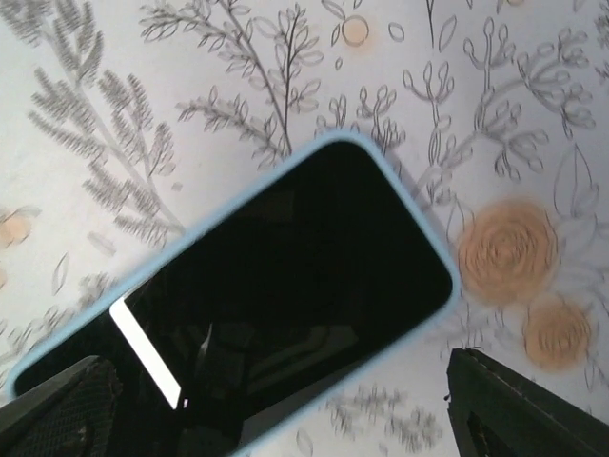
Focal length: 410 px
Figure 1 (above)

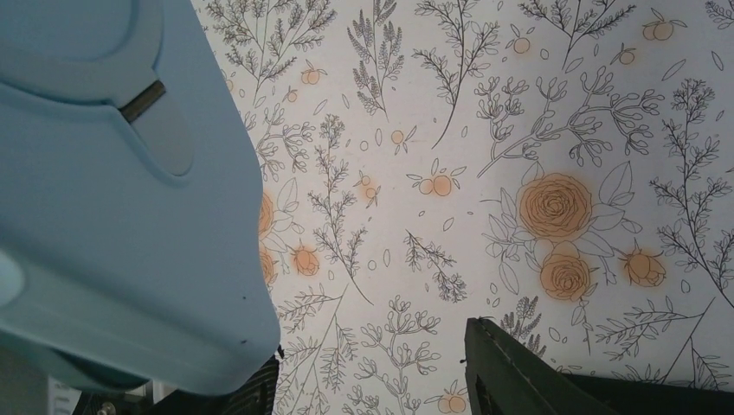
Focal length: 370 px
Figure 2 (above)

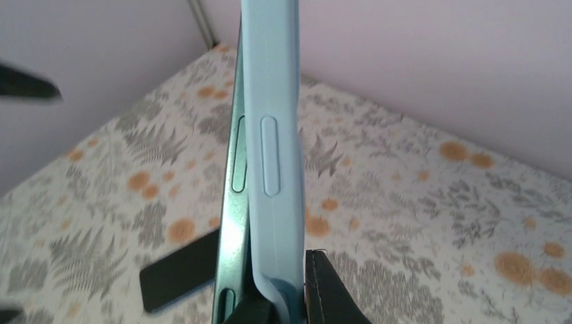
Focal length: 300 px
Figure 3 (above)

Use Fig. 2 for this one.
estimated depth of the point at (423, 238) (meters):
0.24
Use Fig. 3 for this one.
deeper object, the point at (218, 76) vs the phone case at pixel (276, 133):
point at (218, 76)
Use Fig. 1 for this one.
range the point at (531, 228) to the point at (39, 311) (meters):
0.18
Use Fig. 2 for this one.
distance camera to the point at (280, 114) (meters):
0.26
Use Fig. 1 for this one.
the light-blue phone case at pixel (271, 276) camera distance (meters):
0.13
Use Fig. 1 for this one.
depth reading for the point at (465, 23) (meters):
0.14
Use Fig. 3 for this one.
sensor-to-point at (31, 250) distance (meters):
0.48
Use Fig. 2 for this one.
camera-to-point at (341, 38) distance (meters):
0.25
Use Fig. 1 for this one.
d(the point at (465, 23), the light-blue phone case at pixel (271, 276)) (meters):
0.11
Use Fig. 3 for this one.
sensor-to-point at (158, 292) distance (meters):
0.39
